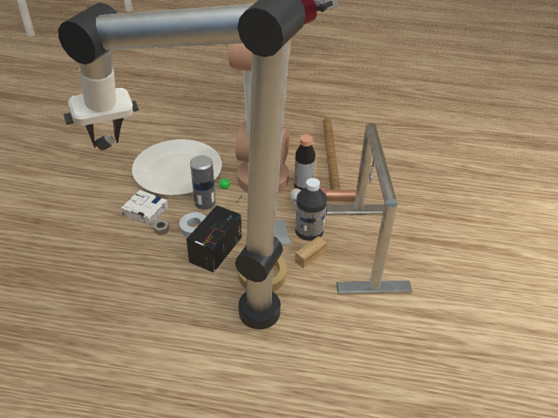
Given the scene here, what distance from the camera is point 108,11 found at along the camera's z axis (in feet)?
2.776

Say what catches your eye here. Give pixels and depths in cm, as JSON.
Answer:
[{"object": "block", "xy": [310, 252], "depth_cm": 128.8}]

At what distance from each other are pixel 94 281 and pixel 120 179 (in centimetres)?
34.3

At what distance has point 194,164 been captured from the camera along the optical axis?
134.4 cm

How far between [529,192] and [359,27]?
3.264 feet

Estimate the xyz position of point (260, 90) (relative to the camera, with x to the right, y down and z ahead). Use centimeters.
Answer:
(-2.6, -16.6, 80.9)

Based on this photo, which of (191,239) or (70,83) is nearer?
(191,239)

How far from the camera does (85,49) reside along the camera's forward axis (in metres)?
0.830

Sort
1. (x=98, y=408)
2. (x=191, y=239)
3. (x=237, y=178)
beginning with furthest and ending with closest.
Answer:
(x=237, y=178)
(x=191, y=239)
(x=98, y=408)

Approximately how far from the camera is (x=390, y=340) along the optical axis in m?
1.158

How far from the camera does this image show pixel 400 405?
1056mm

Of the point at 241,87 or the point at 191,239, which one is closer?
the point at 191,239

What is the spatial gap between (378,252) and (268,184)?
1.118 feet

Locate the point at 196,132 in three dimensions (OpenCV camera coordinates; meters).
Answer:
(-0.236, -0.218, 1.665)

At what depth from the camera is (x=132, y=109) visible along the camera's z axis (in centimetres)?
99.4

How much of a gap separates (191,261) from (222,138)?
479 millimetres

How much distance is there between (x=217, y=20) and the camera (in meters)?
0.761

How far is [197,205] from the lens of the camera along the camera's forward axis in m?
1.420
